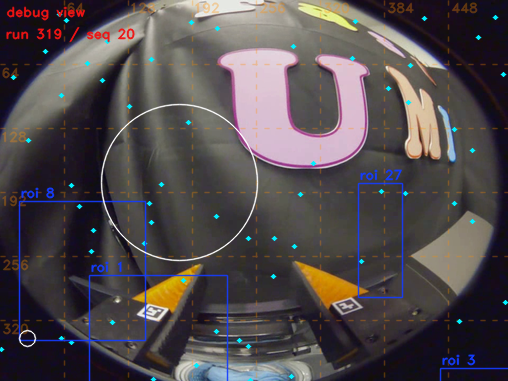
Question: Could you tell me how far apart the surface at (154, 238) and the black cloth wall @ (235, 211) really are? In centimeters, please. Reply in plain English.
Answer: Estimated: 16.9 cm.

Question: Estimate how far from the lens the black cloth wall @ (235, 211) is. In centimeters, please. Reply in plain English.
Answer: That's 32.8 cm.

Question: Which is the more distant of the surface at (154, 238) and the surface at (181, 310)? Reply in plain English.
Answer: Farther: the surface at (154, 238)

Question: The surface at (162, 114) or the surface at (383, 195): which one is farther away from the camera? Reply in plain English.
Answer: The surface at (383, 195), I'd say.

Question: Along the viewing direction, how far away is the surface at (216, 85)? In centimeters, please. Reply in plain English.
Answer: Roughly 25.9 cm.

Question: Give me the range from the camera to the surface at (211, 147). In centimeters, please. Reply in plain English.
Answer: Around 29.3 cm.

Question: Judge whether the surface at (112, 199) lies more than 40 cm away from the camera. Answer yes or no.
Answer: no

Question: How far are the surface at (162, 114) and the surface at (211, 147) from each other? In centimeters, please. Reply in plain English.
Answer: Around 13.0 cm.

